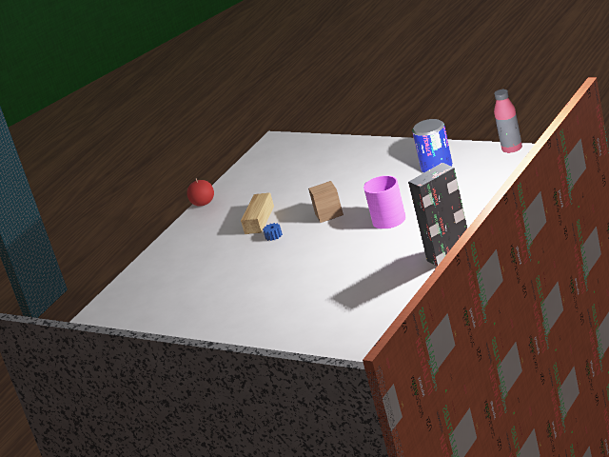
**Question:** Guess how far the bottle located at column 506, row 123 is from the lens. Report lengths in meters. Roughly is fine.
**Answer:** Maybe 3.7 meters.

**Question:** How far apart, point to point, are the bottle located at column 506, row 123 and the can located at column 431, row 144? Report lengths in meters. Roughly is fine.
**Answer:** I get 0.2 meters.

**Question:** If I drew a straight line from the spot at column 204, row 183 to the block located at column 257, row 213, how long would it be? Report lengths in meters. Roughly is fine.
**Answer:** approx 0.2 meters

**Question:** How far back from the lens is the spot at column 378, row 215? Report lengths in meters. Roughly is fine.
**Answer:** 3.5 meters from the camera.

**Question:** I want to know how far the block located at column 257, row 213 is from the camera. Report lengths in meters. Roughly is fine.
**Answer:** It's about 3.7 meters away.

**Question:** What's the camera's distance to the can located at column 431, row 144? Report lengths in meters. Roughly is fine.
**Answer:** The depth is 3.7 meters.

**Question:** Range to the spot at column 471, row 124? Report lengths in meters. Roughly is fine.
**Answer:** 5.8 meters, roughly.

